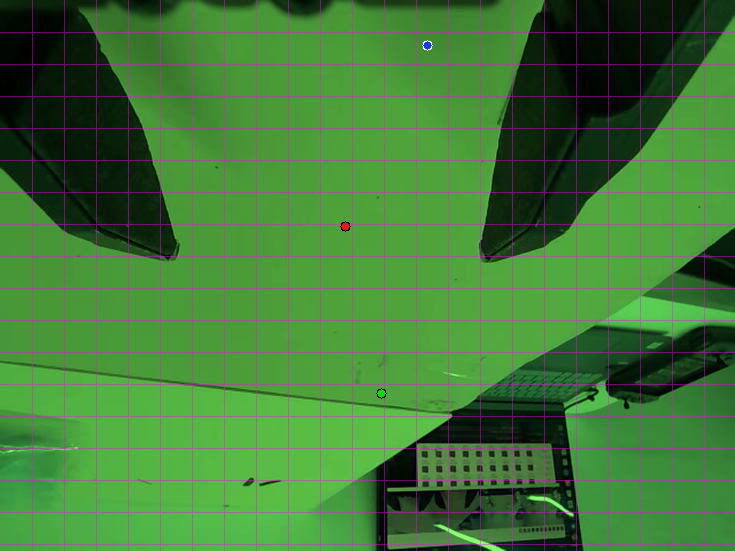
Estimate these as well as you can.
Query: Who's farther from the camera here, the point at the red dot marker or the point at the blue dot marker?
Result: The point at the red dot marker
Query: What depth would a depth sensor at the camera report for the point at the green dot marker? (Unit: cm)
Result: Approximately 31.5 centimeters
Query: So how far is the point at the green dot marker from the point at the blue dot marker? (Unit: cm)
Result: Approximately 24.6 centimeters
